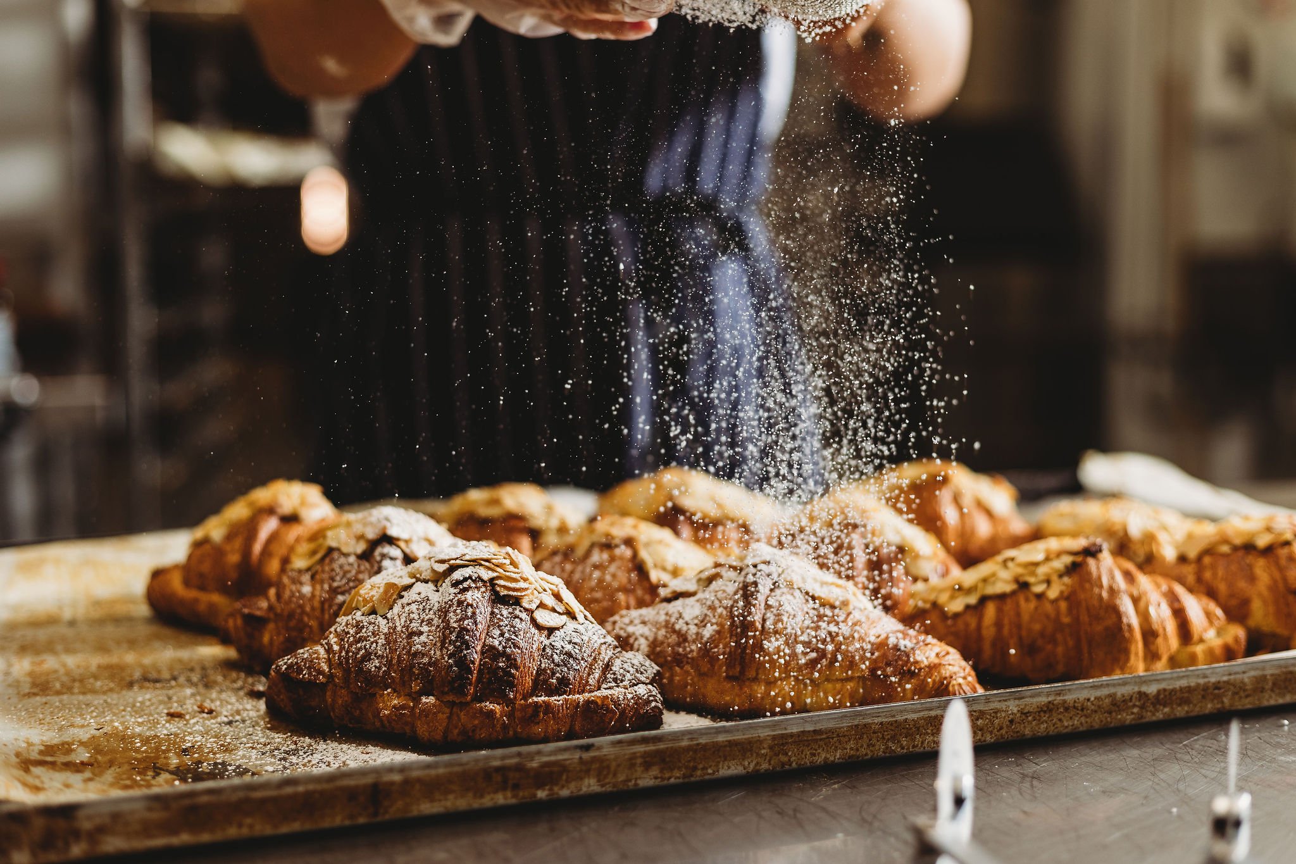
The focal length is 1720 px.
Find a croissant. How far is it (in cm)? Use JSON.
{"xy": [468, 659], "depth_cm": 65.6}
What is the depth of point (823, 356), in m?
0.721
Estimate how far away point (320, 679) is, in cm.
67.7
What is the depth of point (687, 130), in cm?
70.3
